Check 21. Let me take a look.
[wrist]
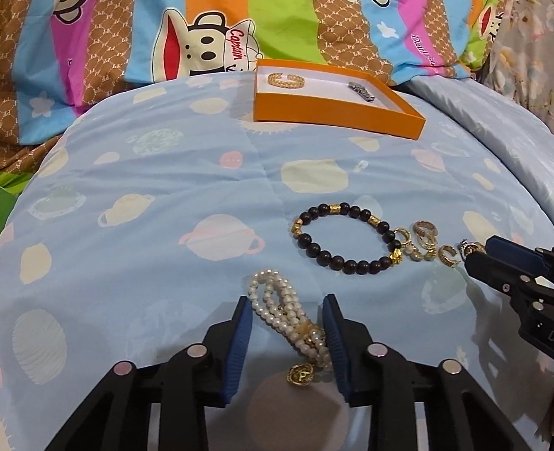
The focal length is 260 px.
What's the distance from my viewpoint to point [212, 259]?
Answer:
The depth is 142 millimetres.
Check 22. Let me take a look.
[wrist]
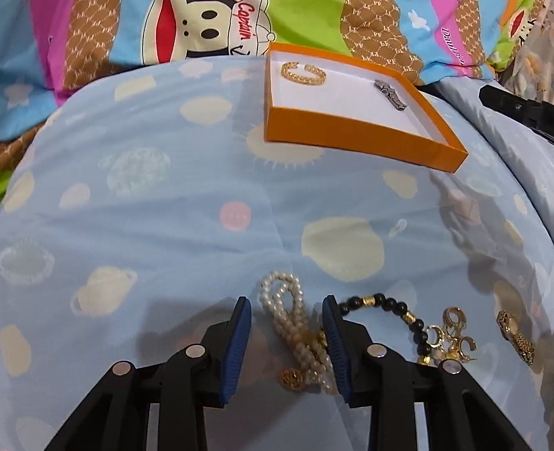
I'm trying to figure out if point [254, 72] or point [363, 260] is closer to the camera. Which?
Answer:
That would be point [363, 260].
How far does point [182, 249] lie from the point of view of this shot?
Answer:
Looks like 139 millimetres.
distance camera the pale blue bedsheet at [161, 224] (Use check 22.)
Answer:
Somewhere near 146 millimetres.
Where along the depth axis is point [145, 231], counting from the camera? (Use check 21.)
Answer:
Point [145, 231] sits about 151 millimetres away.
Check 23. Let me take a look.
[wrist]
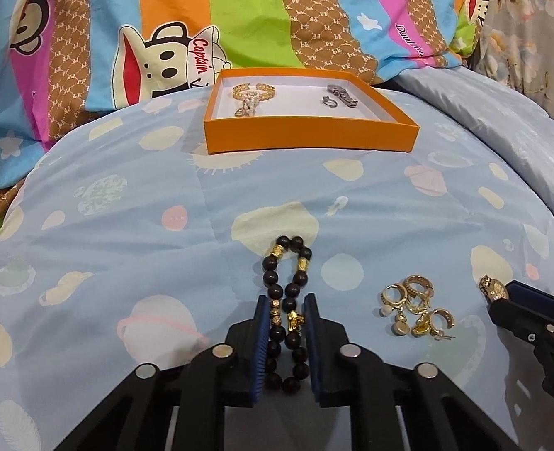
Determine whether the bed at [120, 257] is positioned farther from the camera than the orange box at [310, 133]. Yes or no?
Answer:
No.
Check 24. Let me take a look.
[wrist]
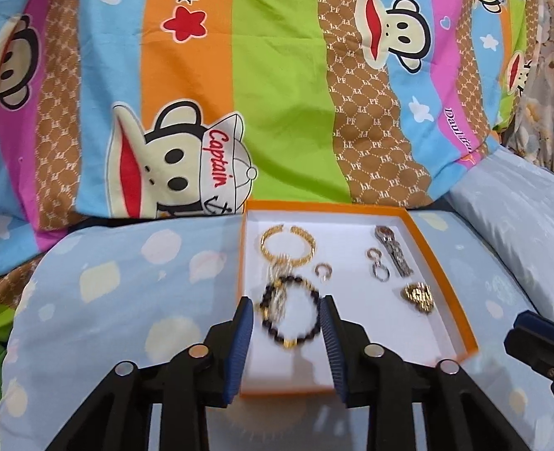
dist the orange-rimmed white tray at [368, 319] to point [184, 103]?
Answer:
That's roughly 341 millimetres.
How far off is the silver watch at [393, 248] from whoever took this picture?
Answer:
Maybe 280 millimetres.
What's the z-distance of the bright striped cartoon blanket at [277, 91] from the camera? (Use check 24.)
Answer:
Roughly 329 millimetres.
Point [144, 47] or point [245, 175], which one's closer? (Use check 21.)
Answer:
Closer: point [245, 175]
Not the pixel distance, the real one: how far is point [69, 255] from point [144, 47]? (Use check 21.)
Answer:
Looks like 446 millimetres.
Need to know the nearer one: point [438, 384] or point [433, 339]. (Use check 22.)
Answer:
Looks like point [438, 384].
